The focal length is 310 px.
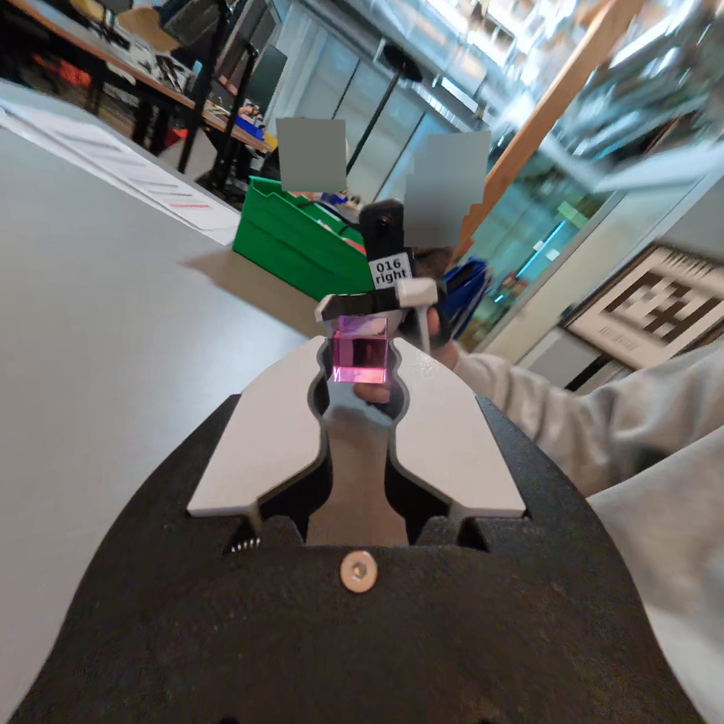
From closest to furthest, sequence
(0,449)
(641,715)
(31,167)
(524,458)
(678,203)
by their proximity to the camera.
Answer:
(641,715) → (524,458) → (0,449) → (31,167) → (678,203)

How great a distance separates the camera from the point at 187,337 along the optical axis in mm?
253

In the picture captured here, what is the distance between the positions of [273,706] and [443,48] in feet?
19.239

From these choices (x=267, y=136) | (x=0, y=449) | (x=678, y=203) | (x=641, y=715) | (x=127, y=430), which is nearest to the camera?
(x=641, y=715)

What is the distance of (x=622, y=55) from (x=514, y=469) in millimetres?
3284

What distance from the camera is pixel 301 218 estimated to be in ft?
1.393

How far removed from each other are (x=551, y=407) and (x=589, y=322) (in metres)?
0.574

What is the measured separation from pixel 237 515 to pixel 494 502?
0.052m

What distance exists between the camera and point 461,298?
203.2cm

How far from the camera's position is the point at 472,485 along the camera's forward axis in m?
0.067

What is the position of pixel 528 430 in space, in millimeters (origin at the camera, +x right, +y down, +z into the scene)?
(178, 72, 329)

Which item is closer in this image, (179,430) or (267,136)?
(179,430)

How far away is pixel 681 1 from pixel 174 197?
2998 millimetres

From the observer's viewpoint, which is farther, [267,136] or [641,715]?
[267,136]

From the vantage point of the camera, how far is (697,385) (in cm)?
27.0

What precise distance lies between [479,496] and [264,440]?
0.168 feet

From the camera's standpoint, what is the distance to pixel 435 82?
486.7 centimetres

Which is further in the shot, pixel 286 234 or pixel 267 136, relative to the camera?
pixel 267 136

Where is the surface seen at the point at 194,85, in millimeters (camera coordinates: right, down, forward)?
(-1862, -3077, 3451)

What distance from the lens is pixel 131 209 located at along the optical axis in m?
0.377

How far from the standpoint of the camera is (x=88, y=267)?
252 mm

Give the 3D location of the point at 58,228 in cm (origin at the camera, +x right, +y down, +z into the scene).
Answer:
(-26.1, -11.5, 26.9)

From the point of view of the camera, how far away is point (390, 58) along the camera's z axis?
2.616 metres
